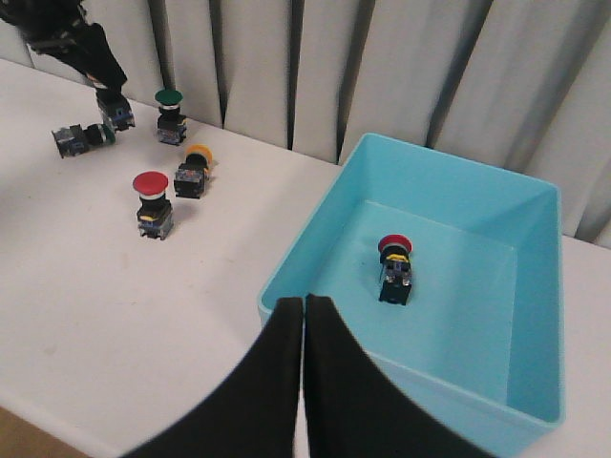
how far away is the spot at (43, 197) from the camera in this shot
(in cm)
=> Looks like 60.1 cm.
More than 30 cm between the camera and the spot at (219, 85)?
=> yes
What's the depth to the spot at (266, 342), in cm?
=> I'd say 8.9 cm.
